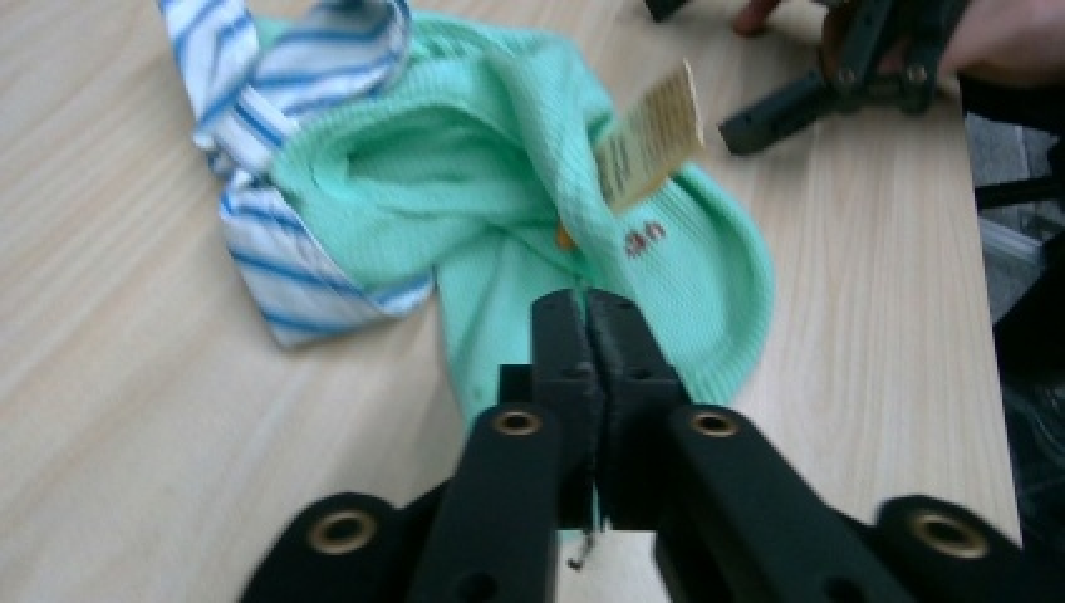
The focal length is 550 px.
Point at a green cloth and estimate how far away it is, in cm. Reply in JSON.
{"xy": [433, 177], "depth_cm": 18.2}
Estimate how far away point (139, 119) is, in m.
0.193
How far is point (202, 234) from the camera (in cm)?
17.5
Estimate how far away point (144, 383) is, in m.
0.149
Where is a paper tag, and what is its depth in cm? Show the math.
Pixel: (656, 134)
Endpoints: (601, 189), (694, 101)
Span in pixels = √((694 − 601)² + (189 − 101)²) = 128 px
Physical span ≈ 3.6 cm
Depth = focal length × physical span ÷ span in pixels = 550 × 3.6 ÷ 128 = 15.5 cm
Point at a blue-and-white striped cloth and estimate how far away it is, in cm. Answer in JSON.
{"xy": [259, 89], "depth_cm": 17.3}
